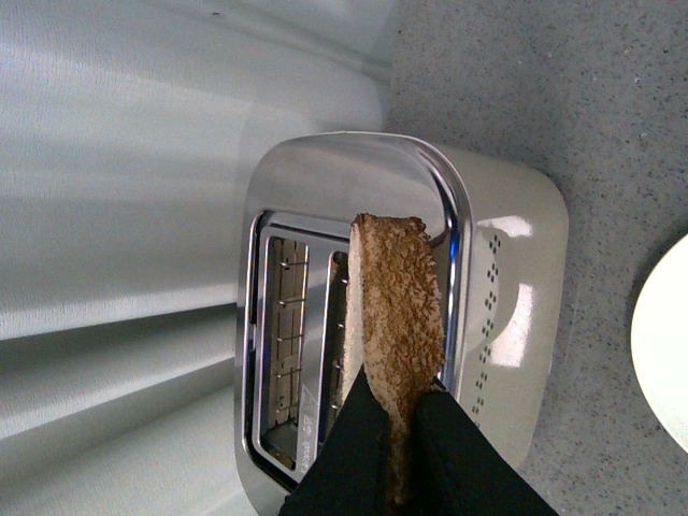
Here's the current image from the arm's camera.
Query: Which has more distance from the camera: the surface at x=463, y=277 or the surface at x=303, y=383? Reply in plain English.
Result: The surface at x=303, y=383, I'd say.
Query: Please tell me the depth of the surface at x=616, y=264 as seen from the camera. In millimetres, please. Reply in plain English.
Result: About 293 mm from the camera.
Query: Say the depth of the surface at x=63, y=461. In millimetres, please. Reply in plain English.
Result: The camera is 285 mm from the surface at x=63, y=461.
